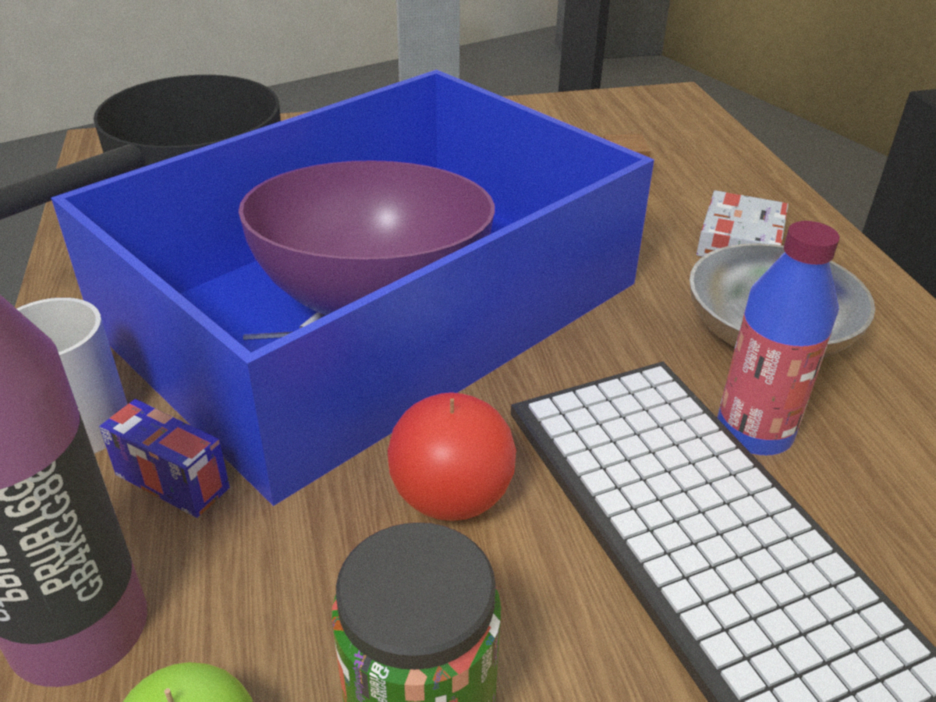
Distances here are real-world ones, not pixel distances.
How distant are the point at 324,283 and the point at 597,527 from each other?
254 mm

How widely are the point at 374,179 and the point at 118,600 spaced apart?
43.6 cm

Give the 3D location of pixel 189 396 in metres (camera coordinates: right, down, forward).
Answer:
(-0.192, 0.031, 0.603)

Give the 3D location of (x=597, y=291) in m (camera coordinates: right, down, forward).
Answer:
(0.109, -0.050, 0.738)

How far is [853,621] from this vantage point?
48.9cm

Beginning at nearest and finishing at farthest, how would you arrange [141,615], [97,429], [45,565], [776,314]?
[45,565], [141,615], [776,314], [97,429]

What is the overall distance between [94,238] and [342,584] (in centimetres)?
34.0

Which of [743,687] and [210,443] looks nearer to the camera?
[743,687]

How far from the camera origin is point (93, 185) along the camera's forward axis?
65.7 cm

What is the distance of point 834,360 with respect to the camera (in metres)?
0.70

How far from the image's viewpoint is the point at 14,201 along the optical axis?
0.65 m

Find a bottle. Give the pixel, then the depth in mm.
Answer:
[782, 342], 554 mm

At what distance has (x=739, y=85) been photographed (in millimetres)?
3524

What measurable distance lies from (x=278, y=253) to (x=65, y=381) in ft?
0.81

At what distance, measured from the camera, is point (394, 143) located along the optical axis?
846mm

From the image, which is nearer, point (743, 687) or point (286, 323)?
point (743, 687)

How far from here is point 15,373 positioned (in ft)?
1.20

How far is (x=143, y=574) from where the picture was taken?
527 millimetres

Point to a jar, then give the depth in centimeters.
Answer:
(416, 618), 38.8 centimeters
